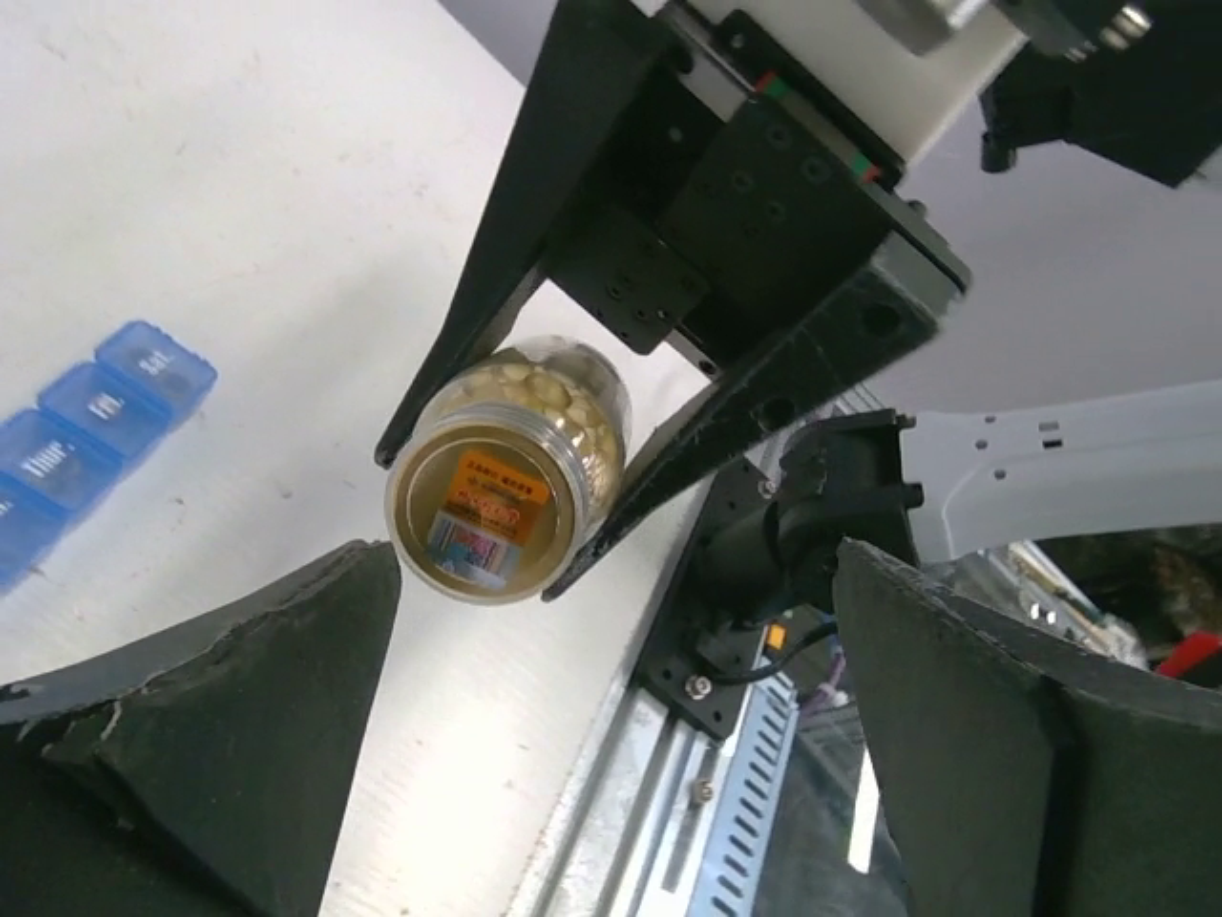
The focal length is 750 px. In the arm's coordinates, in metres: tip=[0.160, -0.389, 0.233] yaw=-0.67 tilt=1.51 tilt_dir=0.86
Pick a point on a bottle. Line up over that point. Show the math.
Bottle: pixel (506, 476)
Going straight down, the gripper lands at: (303, 766)
Error right in the picture ≈ -0.024 m, after correcting for the viewing angle (in raw pixels, the point is right of the landing spot)
Error up in the picture ≈ 0.011 m
Picture right, in the arm's axes = (cos(yaw), sin(yaw)) = (cos(-0.67), sin(-0.67)) = (0.784, -0.621)
Picture up, in the arm's axes = (-sin(yaw), cos(yaw)) = (0.621, 0.784)
Move = error right · picture right + error up · picture up = -0.024 · (0.784, -0.621) + 0.011 · (0.621, 0.784) = (-0.012, 0.024) m
New position = tip + move = (0.160, -0.389) + (-0.012, 0.024) = (0.148, -0.365) m
Length of the move = √((-0.012)² + 0.024²) = 0.027 m
Lined up already (within 0.02 m)? 0.027 ≥ 0.02, so no
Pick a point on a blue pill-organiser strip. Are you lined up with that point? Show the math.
Blue pill-organiser strip: pixel (104, 415)
Going straight down, the gripper lands at: (303, 766)
Error right in the picture ≈ -0.111 m
Error up in the picture ≈ 0.108 m
Picture right, in the arm's axes = (cos(yaw), sin(yaw)) = (cos(-0.67), sin(-0.67)) = (0.784, -0.621)
Picture up, in the arm's axes = (-sin(yaw), cos(yaw)) = (0.621, 0.784)
Move = error right · picture right + error up · picture up = -0.111 · (0.784, -0.621) + 0.108 · (0.621, 0.784) = (-0.020, 0.154) m
New position = tip + move = (0.160, -0.389) + (-0.020, 0.154) = (0.140, -0.235) m
Length of the move = √((-0.020)² + 0.154²) = 0.155 m
Lined up (within 0.02 m)? 0.155 ≥ 0.02, so no
